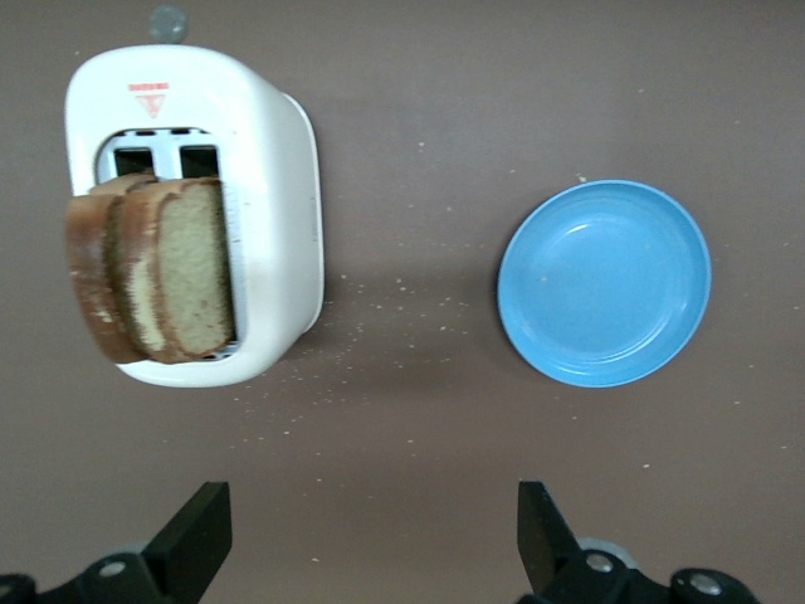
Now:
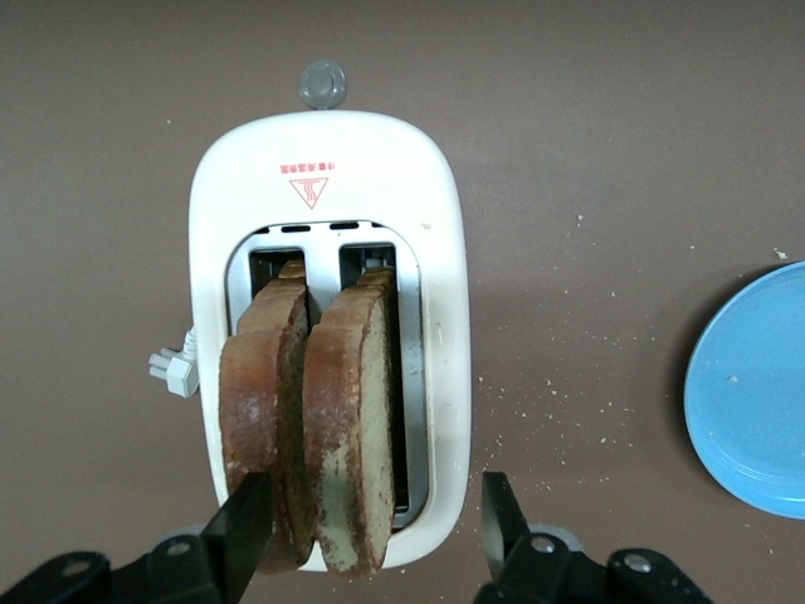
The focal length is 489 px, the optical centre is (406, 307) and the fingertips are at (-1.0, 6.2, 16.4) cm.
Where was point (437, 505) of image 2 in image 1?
[254, 336]
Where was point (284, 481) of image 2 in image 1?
[113, 287]
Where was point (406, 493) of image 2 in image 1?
[237, 331]
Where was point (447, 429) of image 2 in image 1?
[261, 281]
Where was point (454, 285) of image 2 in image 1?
[261, 177]
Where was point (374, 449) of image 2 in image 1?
[191, 283]
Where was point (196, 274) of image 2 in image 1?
[74, 167]
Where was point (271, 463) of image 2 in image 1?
[100, 273]
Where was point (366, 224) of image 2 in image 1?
[195, 131]
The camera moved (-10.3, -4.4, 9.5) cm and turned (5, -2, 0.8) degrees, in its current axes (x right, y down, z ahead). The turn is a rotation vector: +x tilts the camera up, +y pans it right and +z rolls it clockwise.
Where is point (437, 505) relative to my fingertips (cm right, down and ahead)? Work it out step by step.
Match in image 1: (254, 336)
Lens distortion: small
With the camera's turn undone = (254, 336) rotated by (-5, 2, -0.8) degrees = (272, 381)
Disparity in x = 272 - 437 = -165 px
Pixels from centre = 272 - 406 = -134 px
Depth = (focal length × move right - pixels from centre × move ahead) / disparity = (489 × (-10.3) - (-134) × 9.5) / (-165) = (-5036.7 - (-1273)) / (-165) = -3763.7 / (-165) = 22.8 cm
Right of the camera = (x - centre x) × depth / focal length = (437 - 406) × 22.8 / 489 = 1.4 cm
Down from the camera = (y - centre y) × depth / focal length = (505 - 307) × 22.8 / 489 = 9.2 cm
Offset = (right, down, depth) - fingertips = (1.4, 9.2, 22.8) - (-1.0, 6.2, 16.4) = (2.4, 3.0, 6.4) cm
Would the fingertips close on that exact spot? no
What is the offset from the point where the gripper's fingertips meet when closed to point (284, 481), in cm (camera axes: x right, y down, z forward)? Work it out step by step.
Match in image 1: (113, 287)
Lens distortion: small
With the camera's turn undone = (113, 287) rotated by (-5, 2, -0.8) degrees = (136, 334)
Disparity in x = 136 - 284 = -148 px
Pixels from centre = 136 - 406 = -270 px
Depth = (focal length × move right - pixels from centre × move ahead) / disparity = (489 × (-10.3) - (-270) × 9.5) / (-148) = (-5036.7 - (-2565)) / (-148) = -2471.7 / (-148) = 16.7 cm
Right of the camera = (x - centre x) × depth / focal length = (284 - 406) × 16.7 / 489 = -4.2 cm
Down from the camera = (y - centre y) × depth / focal length = (481 - 307) × 16.7 / 489 = 5.9 cm
Offset = (right, down, depth) - fingertips = (-4.2, 5.9, 16.7) - (-1.0, 6.2, 16.4) = (-3.2, -0.3, 0.3) cm
Would the fingertips close on that exact spot? maybe
